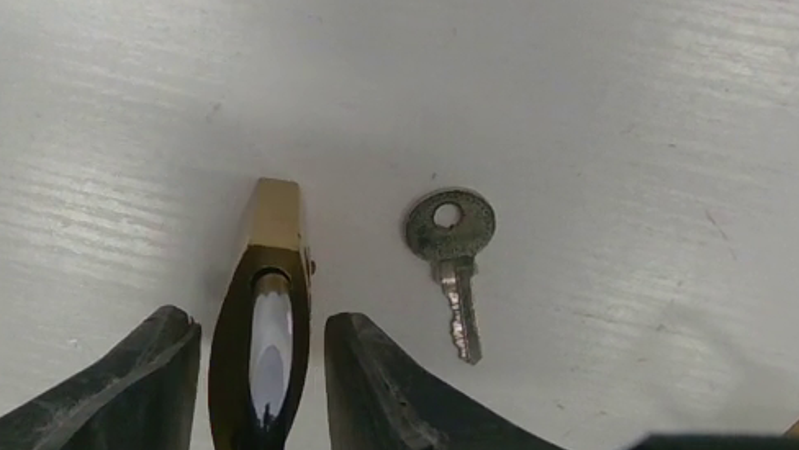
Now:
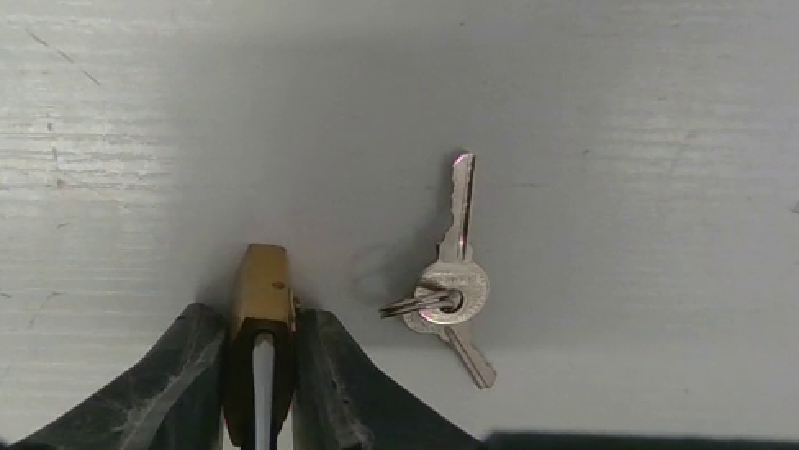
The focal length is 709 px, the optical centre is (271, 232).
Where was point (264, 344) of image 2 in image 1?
moved
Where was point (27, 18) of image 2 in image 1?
[713, 202]
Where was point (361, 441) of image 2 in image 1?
on the gripper
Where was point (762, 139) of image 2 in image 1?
out of view
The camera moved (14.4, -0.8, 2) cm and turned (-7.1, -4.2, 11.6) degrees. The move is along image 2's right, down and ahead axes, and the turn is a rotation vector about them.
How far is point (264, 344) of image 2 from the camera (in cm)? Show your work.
In image 1: it moved, so can't triangulate
Depth ~ 12.1 cm
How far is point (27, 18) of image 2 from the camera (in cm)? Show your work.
In image 1: (713, 202)
Lens distortion: small
With the camera's turn undone = (713, 202) rotated by (7.1, 4.2, -11.6) degrees = (774, 9)
Shift in x = 774 - 27 = 747 px
Pixels from centre = 774 - 271 = 503 px
Depth = (focal length * move right - pixels from centre * move ahead) / shift = (709 * 14.4 - 503 * 2) / 747 = (10209.6 - 1006) / 747 = 9203.6 / 747 = 12.3 cm
